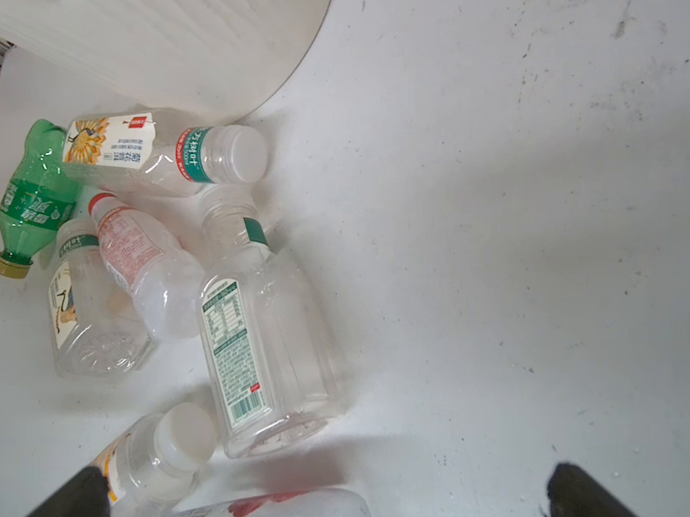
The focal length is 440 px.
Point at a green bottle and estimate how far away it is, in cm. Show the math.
Pixel: (40, 196)
Endpoints: (9, 277), (65, 134)
Apparent span = √((65 − 9)² + (277 − 134)²) = 154 px
Actual span ≈ 15.6 cm
Depth = focal length × actual span ÷ apparent span = 440 × 15.6 ÷ 154 = 44.6 cm
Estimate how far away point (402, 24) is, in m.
0.31
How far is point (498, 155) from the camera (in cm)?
24.9
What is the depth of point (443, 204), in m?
0.26
